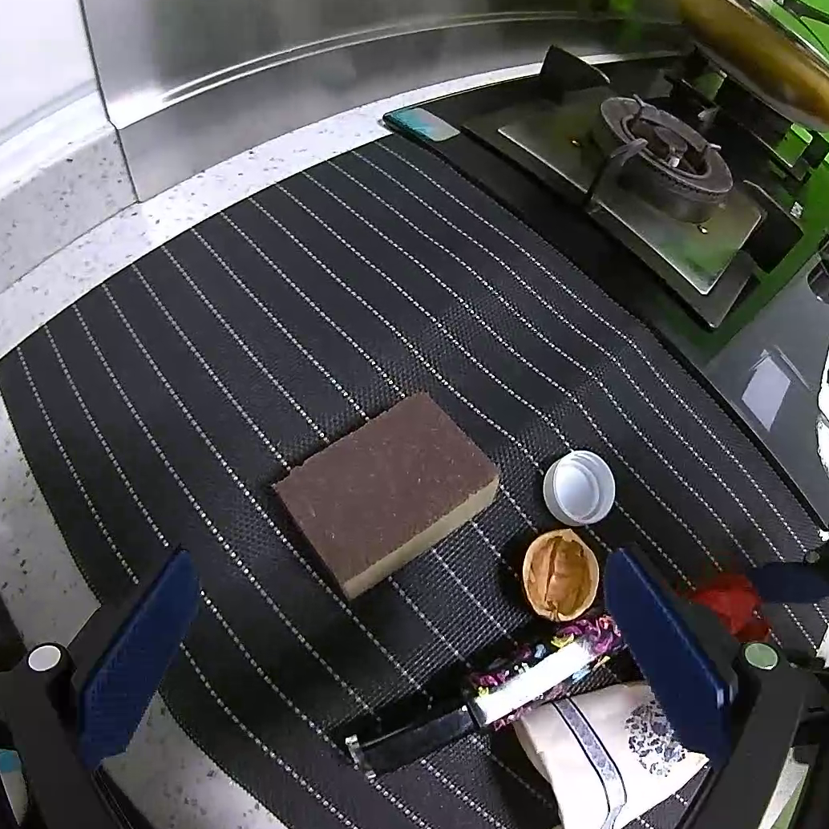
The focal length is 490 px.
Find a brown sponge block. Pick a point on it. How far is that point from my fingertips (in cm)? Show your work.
Where the fingertips would meet: at (400, 542), depth ≈ 13.1 cm
Brown sponge block: at (395, 486), depth ≈ 17.2 cm
Ahead = object depth - fingertip depth = 17.2 - 13.1 = 4.1 cm
Right of the fingertips ≈ -0.2 cm
Down from the fingertips ≈ -0.9 cm
Straight-line distance = sqrt(ahead^2 + right^2 + down^2) = sqrt(4.1^2 + (-0.2)^2 + (-0.9)^2) = 4.2 cm
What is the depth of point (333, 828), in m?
0.14
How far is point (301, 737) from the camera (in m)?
0.15
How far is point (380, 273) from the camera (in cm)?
24.9
